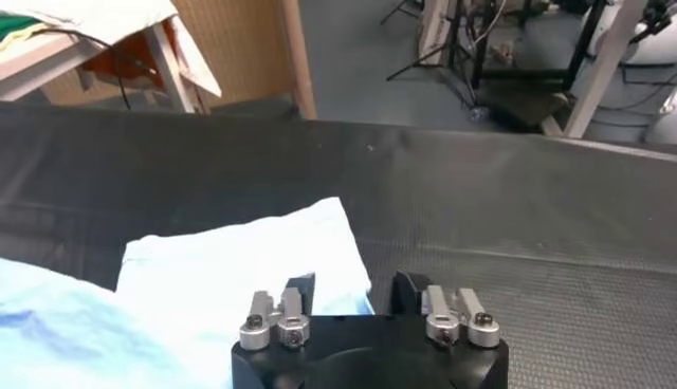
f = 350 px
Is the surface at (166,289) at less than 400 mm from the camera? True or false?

true

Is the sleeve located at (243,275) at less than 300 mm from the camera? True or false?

true

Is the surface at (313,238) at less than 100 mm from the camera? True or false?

false

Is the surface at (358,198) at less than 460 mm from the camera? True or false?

true

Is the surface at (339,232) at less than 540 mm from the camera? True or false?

true

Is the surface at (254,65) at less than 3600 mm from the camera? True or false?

true

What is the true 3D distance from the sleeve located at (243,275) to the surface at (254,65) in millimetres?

That's roughly 1714 mm.

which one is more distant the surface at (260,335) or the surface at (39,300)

It would be the surface at (39,300).

